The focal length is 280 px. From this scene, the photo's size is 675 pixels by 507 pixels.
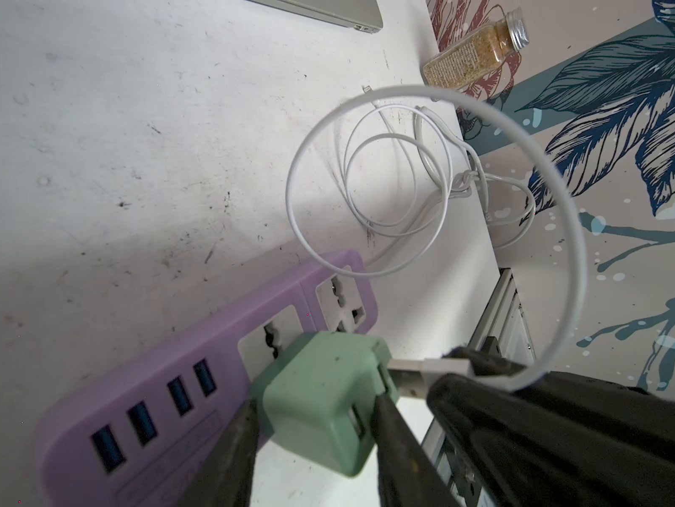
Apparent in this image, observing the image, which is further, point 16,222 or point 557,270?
point 557,270

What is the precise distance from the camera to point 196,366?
3.84 inches

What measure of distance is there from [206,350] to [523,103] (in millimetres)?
612

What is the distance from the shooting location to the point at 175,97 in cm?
13.5

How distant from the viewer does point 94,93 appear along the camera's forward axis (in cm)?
10.9

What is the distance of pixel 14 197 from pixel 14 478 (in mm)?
85

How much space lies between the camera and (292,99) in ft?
0.660

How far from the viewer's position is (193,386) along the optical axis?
9.6 cm

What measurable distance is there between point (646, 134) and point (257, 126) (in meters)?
0.570

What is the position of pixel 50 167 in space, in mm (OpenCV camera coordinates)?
(-107, -30, 95)

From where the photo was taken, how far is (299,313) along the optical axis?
5.37 inches

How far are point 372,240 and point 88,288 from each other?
0.644ft

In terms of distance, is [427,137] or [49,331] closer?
[49,331]

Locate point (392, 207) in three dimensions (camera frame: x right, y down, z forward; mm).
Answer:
(53, -43, 287)

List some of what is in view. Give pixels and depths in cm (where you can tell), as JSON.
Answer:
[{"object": "purple plastic power strip", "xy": [155, 355]}, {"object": "white cable plug", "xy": [444, 365]}, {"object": "white bench", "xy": [83, 132], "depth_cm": 10.4}, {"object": "mint-green cube charger block", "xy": [314, 377], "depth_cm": 10.0}]

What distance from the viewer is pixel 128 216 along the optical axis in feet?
0.368

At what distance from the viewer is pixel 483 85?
0.536m

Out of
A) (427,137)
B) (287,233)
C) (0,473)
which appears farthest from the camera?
(427,137)
